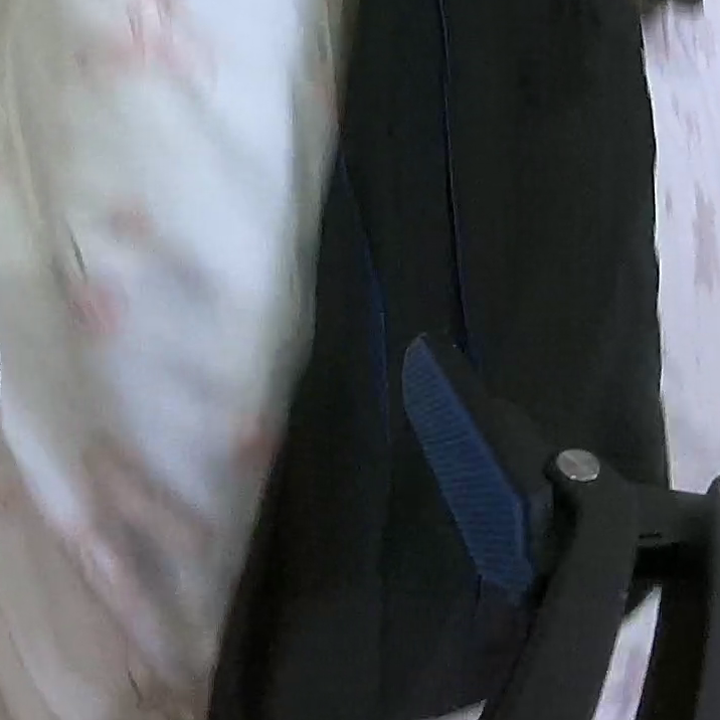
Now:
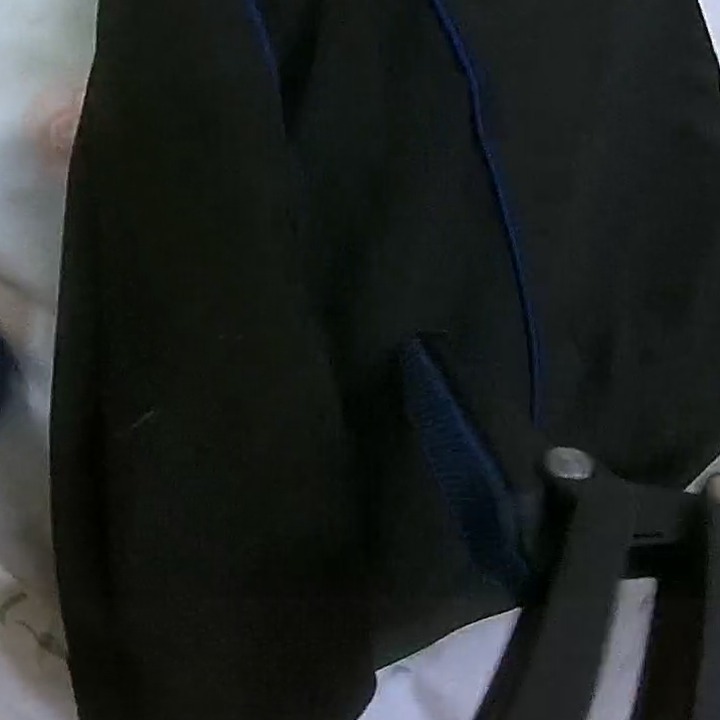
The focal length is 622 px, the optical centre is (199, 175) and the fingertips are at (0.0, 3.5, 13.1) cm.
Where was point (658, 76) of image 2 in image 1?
[612, 383]
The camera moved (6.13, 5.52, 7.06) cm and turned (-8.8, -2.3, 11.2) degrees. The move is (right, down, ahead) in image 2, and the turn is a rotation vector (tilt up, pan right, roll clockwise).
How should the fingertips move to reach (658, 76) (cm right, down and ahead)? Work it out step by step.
Same point in image 1: (612, 383)
Lens distortion: too large to triangulate
Estimated depth ≈ 15.7 cm
Right of the camera ≈ 14.7 cm
Down from the camera ≈ -3.2 cm
From the fingertips = (right, down, depth) - fingertips = (14.7, -3.2, 15.7) - (0.0, 3.5, 13.1) = (14.7, -6.7, 2.6) cm
Is that point where the fingertips would close? no
